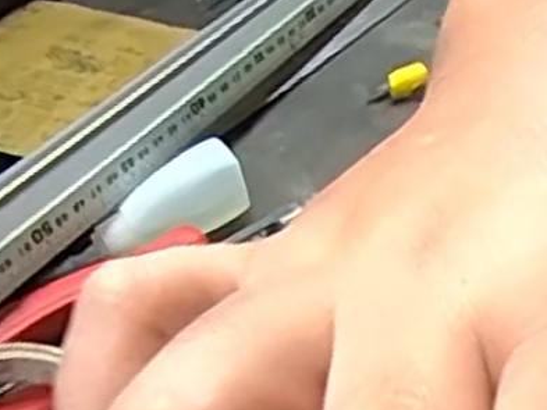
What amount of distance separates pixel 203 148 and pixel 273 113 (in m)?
0.085

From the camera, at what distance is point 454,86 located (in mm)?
206

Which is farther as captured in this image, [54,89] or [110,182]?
[54,89]

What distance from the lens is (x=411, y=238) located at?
15.1 cm

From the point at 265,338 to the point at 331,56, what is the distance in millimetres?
388

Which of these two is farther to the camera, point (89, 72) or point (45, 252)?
point (89, 72)

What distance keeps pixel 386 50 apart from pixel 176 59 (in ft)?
0.480

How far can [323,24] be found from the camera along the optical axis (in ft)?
1.672

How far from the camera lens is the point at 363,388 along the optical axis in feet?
0.438

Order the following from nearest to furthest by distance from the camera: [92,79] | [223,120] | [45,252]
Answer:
[45,252] → [223,120] → [92,79]

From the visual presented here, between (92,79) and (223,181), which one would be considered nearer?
(223,181)

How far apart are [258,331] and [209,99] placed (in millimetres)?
303

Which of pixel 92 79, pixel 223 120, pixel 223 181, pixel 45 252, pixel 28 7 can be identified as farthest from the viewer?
pixel 28 7

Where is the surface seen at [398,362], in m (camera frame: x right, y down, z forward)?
(0.017, 0.021, 0.134)

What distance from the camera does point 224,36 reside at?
45.2 centimetres

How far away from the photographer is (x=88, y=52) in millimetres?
516

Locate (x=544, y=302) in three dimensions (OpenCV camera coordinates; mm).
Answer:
(37, 13, 137)

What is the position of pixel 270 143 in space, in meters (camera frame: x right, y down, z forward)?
(-0.001, -0.028, 0.464)

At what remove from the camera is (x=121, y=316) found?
0.158 metres

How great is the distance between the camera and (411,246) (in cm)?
14.9

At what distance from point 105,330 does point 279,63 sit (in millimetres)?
334

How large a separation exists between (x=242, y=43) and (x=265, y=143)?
0.153ft

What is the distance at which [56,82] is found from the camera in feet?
1.615
